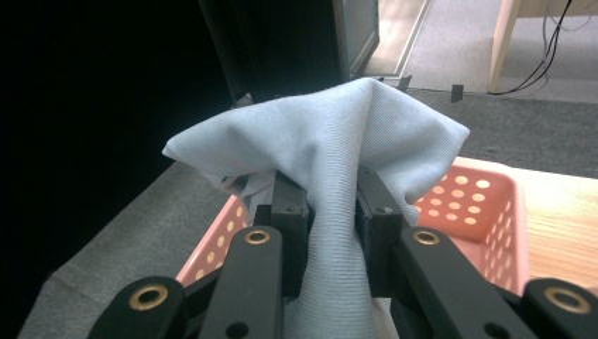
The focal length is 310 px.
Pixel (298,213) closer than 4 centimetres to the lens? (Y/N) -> N
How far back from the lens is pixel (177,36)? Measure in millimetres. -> around 1016 millimetres
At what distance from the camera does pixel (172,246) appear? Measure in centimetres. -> around 110.6 centimetres
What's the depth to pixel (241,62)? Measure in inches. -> around 51.8 inches
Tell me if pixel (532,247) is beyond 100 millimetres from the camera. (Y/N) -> Y
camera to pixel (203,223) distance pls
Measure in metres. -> around 1.157 metres
